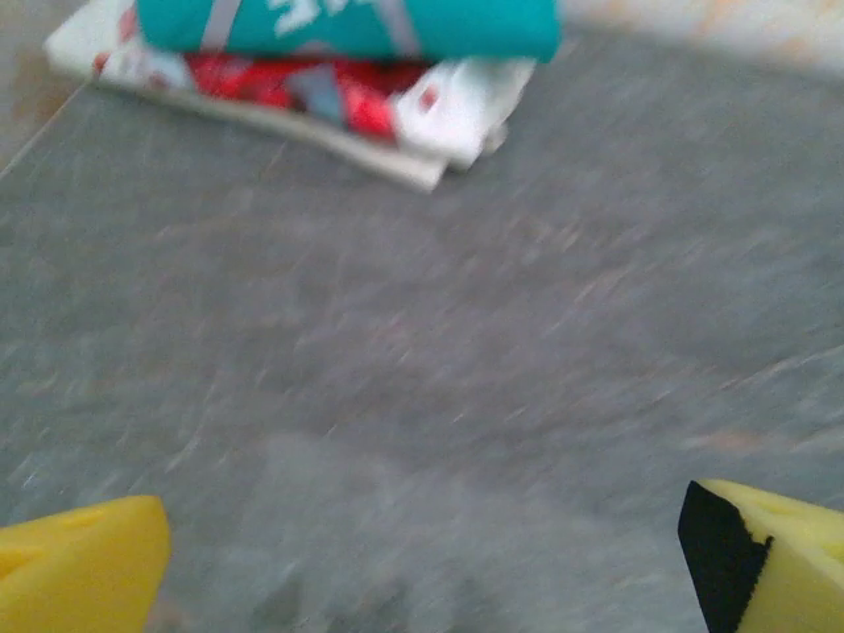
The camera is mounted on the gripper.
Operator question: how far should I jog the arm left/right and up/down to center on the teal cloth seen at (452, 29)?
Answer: In its own frame, the gripper should go toward the teal cloth by 0.015 m to the right and 0.090 m up.
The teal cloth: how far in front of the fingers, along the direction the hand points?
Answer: In the gripper's forward direction, the gap from the tips to the teal cloth measures 0.237 m.
